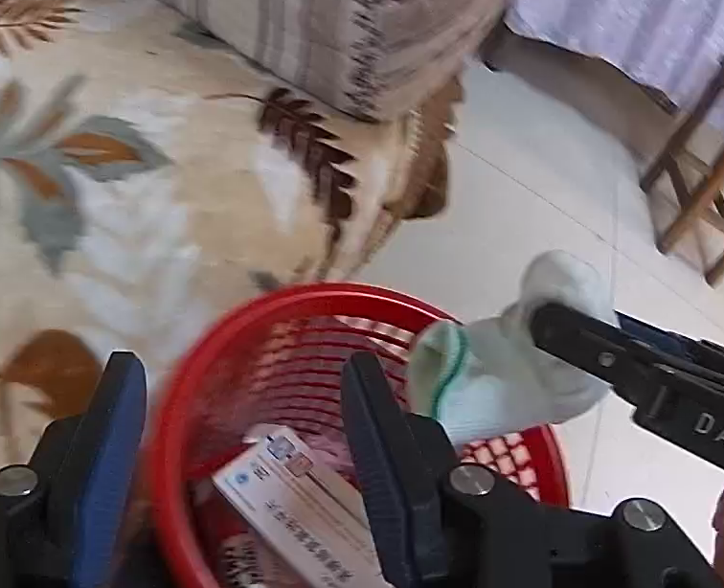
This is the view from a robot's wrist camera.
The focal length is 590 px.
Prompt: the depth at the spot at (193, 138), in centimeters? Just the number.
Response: 35.1

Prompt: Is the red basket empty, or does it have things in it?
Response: The red basket has things in it.

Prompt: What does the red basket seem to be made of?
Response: It seems to be made of plastic.

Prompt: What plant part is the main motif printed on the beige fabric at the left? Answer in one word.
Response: Leaves

